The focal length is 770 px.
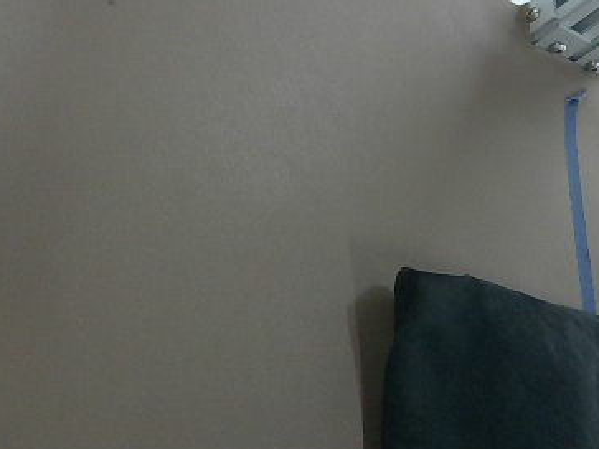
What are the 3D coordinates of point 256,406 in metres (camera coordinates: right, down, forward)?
(-0.016, 0.069, 0.299)

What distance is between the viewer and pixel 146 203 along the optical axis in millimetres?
305

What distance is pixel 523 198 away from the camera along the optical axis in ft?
1.36

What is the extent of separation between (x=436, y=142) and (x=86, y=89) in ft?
0.59

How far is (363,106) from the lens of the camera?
38.1 centimetres

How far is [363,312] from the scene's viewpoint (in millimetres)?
339

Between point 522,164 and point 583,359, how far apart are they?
0.11 metres

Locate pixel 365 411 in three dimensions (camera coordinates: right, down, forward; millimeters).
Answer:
(27, 77, 323)

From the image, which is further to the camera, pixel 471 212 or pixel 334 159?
pixel 471 212

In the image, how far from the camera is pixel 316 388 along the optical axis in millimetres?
314

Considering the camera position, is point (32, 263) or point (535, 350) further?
point (535, 350)

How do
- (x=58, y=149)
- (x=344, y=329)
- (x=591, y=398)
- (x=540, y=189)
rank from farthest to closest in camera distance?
(x=540, y=189), (x=591, y=398), (x=344, y=329), (x=58, y=149)

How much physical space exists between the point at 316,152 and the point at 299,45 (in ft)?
0.19

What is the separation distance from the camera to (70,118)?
301 millimetres

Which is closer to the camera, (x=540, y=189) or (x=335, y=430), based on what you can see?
(x=335, y=430)

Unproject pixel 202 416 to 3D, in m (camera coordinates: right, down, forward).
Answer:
(-0.035, 0.070, 0.288)

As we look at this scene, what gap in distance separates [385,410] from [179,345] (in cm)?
9.2

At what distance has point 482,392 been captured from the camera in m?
0.35

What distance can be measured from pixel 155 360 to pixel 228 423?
1.41 inches

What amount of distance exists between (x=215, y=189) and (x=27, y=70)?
3.44 inches

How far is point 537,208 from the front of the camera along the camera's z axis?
41.8 cm

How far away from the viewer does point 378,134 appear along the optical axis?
38.0 centimetres

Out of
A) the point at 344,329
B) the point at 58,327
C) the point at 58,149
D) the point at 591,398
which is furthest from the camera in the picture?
the point at 591,398
